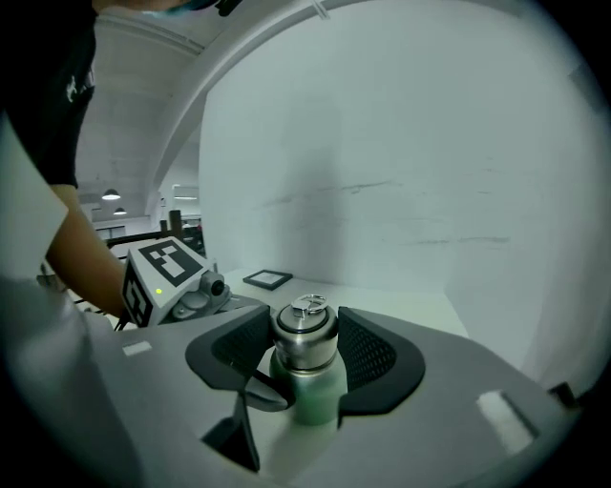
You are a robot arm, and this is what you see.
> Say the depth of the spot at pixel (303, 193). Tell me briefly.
Estimated at 17.3 in.
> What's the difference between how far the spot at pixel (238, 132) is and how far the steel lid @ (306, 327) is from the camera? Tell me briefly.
Depth difference is 18.9 in.
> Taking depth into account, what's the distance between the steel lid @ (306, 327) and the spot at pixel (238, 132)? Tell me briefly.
I get 32.0 in.
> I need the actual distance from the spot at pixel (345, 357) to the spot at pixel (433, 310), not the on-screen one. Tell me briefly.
Around 11.8 in, point to point.
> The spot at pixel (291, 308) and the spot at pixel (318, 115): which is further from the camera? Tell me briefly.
Looks like the spot at pixel (318, 115).
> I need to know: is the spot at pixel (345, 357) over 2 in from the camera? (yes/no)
yes
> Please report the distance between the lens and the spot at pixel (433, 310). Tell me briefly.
That's 9.1 in.
